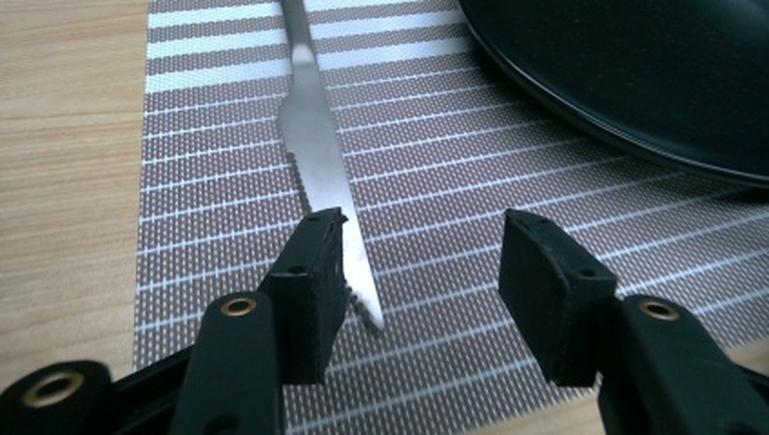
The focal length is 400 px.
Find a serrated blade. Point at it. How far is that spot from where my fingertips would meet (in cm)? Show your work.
Where the fingertips would meet: pixel (419, 244), depth ≈ 11.4 cm
Serrated blade: pixel (305, 118), depth ≈ 15.7 cm
Forward = object depth - fingertip depth = 15.7 - 11.4 = 4.3 cm
Right of the fingertips ≈ -4.2 cm
Down from the fingertips ≈ -4.7 cm
Distance = sqrt(forward^2 + right^2 + down^2) = sqrt(4.3^2 + (-4.2)^2 + (-4.7)^2) = 7.6 cm
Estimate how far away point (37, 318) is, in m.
0.115
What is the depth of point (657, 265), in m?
0.136
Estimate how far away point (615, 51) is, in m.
0.181
